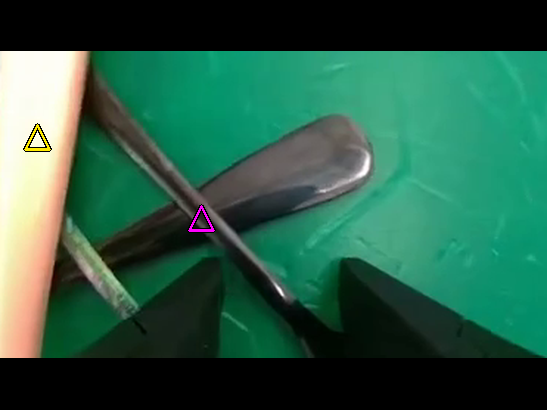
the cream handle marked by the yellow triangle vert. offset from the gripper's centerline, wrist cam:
Up by 0.036 m.
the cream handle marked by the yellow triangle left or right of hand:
Left.
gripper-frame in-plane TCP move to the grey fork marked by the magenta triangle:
Left by 0.018 m, then up by 0.017 m.
